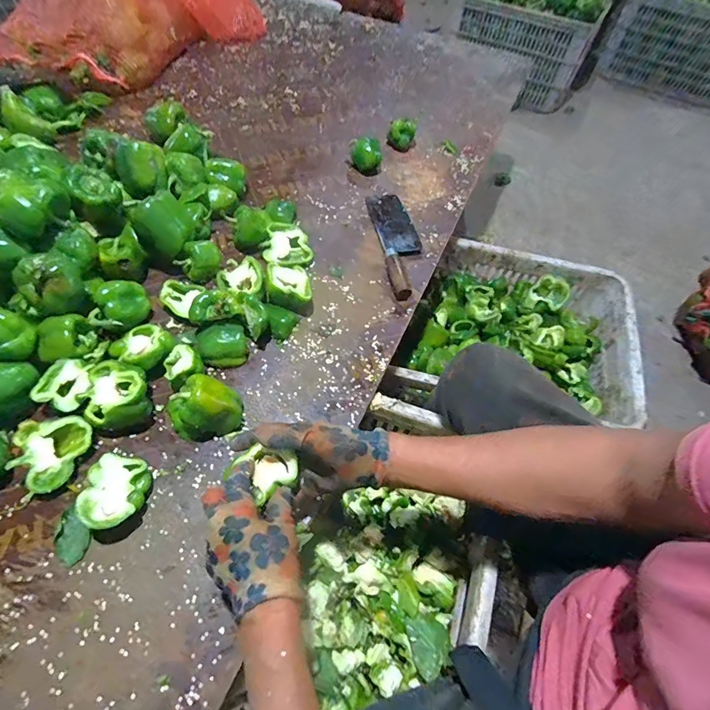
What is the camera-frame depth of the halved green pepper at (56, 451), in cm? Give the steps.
Edge pixels: (12, 443), (92, 443)
Physical size across the line of sight ~ 9.5 cm
Apparent size = 92 - 12 = 80 px
Focal length ~ 400 px
Depth = focal length * physical size / apparent size = 400 * 9.5 / 80 = 47.5 cm
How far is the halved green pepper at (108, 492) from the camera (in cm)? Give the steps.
Edge pixels: (129, 456), (97, 532)
Physical size across the line of sight ~ 9.3 cm
Apparent size = sqrt((129 - 97)**2 + (532 - 456)**2) = 82 px
Depth = focal length * physical size / apparent size = 400 * 9.3 / 82 = 45.4 cm
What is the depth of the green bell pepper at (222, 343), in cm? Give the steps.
Edge pixels: (193, 345), (249, 345)
Physical size across the line of sight ~ 7.6 cm
Apparent size = 249 - 193 = 56 px
Depth = focal length * physical size / apparent size = 400 * 7.6 / 56 = 54.3 cm
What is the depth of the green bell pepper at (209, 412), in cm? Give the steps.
Edge pixels: (165, 407), (244, 407)
Physical size across the line of sight ~ 9.7 cm
Apparent size = 244 - 165 = 79 px
Depth = focal length * physical size / apparent size = 400 * 9.7 / 79 = 49.1 cm
